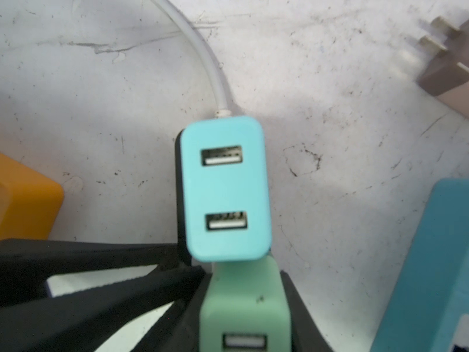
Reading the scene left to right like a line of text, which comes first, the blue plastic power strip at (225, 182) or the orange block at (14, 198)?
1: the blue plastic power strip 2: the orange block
2
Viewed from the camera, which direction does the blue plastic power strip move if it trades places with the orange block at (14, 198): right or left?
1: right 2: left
2
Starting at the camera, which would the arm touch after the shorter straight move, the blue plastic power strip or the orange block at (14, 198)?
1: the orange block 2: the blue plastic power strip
2
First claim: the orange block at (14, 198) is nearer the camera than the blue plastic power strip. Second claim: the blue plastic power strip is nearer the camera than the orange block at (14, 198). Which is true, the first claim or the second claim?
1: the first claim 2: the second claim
2
